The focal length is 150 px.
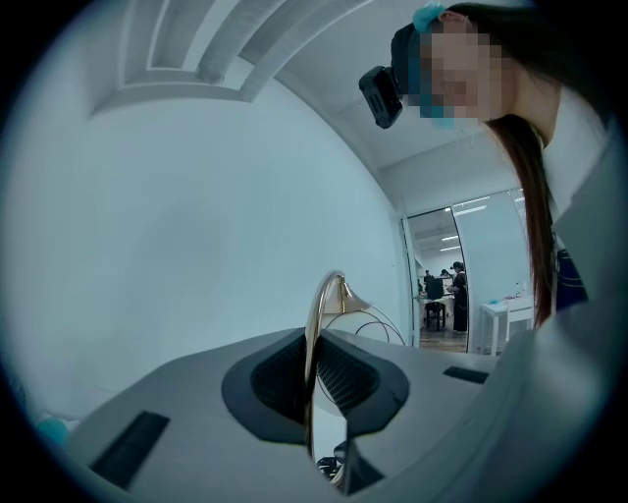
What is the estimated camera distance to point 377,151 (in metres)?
2.17

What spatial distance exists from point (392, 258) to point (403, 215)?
1112 millimetres

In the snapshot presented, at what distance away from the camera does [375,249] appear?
4.010 ft

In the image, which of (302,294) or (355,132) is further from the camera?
(355,132)

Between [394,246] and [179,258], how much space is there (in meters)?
2.11

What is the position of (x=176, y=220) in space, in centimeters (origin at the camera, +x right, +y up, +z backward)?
(-34.0, 7.6, -28.6)

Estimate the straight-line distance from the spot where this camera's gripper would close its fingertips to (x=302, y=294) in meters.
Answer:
0.46

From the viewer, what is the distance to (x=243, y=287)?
395 mm

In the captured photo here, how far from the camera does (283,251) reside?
51.9 cm

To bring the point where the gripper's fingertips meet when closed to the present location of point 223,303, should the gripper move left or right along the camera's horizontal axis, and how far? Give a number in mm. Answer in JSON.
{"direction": "left", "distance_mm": 246}

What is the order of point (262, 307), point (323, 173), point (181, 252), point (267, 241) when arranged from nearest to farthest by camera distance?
point (181, 252) → point (262, 307) → point (267, 241) → point (323, 173)

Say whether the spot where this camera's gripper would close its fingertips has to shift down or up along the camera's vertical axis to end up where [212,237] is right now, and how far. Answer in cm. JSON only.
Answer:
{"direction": "up", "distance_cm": 9.0}

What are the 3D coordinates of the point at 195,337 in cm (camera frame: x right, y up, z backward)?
(-28.7, -21.2, -27.5)

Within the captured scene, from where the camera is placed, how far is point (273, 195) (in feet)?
1.72

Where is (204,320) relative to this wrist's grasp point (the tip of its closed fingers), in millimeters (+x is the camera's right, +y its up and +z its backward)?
(-279, -121, -191)

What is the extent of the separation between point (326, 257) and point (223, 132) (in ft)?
2.19

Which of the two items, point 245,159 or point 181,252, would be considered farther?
point 245,159

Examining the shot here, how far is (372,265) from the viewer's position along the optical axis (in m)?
1.11

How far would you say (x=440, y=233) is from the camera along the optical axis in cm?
235.5

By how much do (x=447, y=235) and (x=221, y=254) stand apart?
332.1cm

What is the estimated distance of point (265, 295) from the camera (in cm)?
44.1

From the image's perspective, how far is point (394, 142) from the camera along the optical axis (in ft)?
6.35

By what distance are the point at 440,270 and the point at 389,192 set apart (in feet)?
6.52

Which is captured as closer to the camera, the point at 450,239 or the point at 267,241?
the point at 267,241

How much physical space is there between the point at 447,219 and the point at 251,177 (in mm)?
2982

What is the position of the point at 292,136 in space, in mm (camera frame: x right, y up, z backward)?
(-108, 611, -669)

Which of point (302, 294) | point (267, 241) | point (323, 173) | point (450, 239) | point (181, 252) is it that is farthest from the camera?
point (450, 239)
